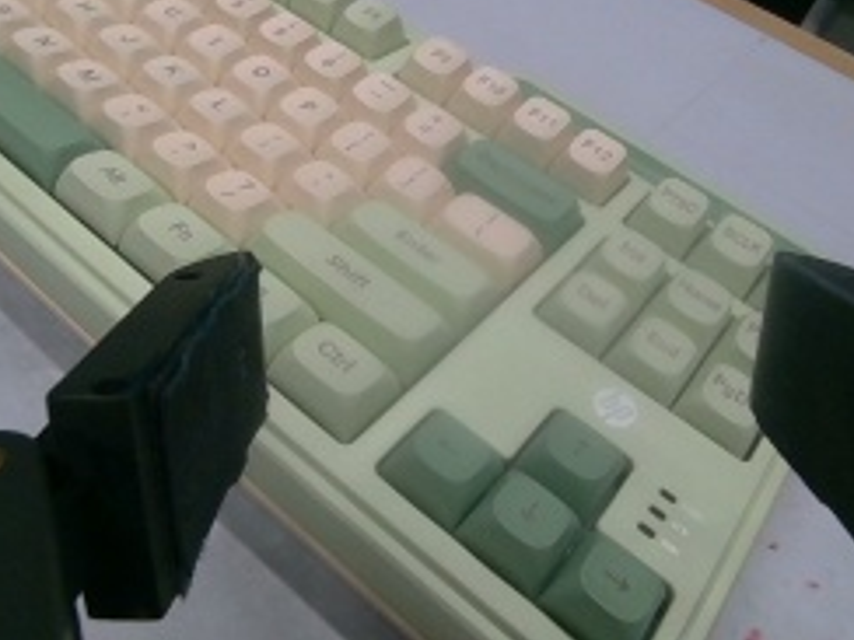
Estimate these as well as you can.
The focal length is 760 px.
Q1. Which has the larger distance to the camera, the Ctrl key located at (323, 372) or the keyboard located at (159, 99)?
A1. the keyboard

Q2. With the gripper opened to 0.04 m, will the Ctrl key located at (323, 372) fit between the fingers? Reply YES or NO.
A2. YES

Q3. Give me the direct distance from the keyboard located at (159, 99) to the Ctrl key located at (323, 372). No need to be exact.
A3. approx. 10 cm

